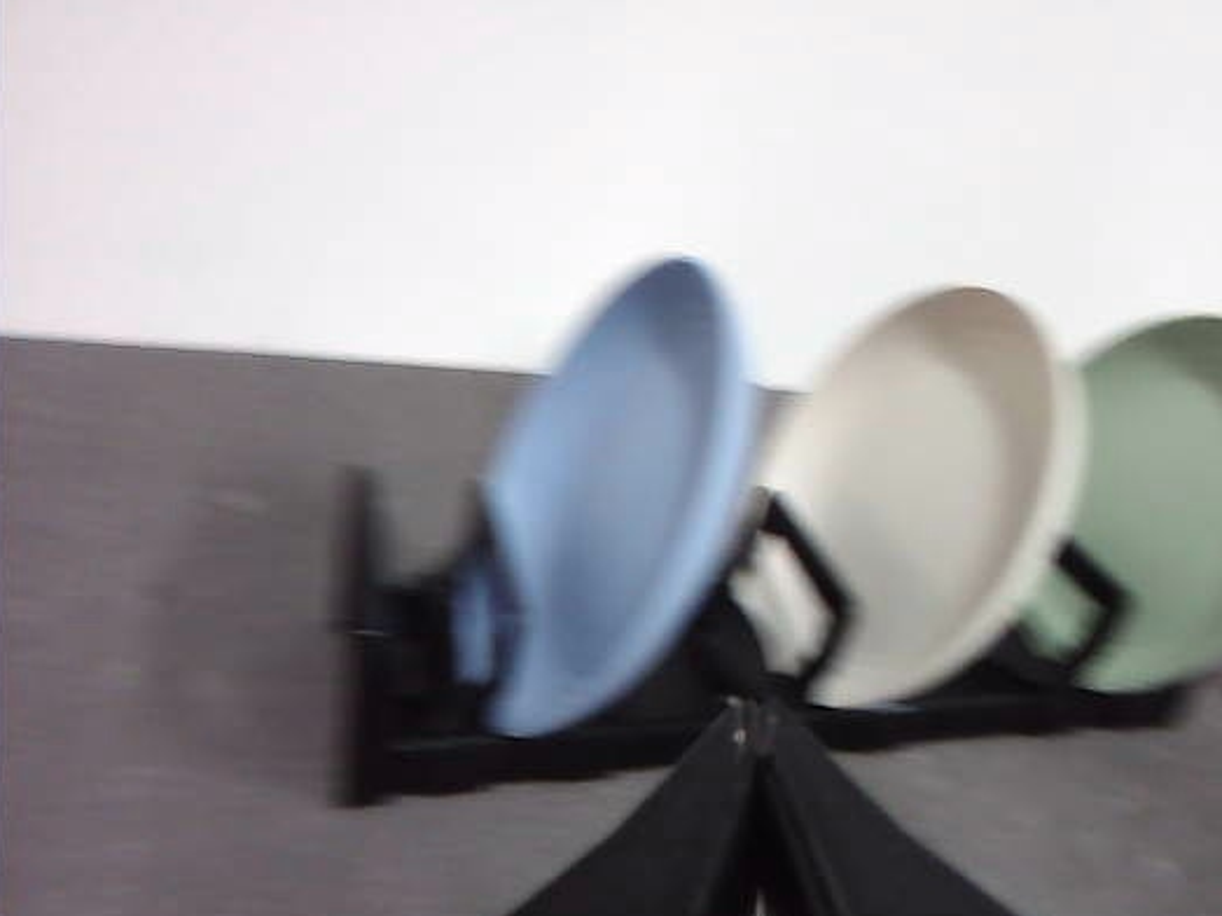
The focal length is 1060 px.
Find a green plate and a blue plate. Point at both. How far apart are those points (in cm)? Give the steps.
Green plate: pixel (1202, 510), depth ≈ 51.7 cm
Blue plate: pixel (615, 475), depth ≈ 44.0 cm
Offset across the image ≈ 27.5 cm
Depth offset = 51.7 - 44.0 = 7.7 cm
Straight-line distance = √(offset across the image² + depth offset²) = √(27.5² + 7.7²) = 28.6 cm
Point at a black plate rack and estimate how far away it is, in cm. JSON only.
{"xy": [414, 732], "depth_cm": 39.2}
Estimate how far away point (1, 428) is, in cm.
53.4
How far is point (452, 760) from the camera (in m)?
0.391
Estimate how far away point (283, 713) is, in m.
0.411
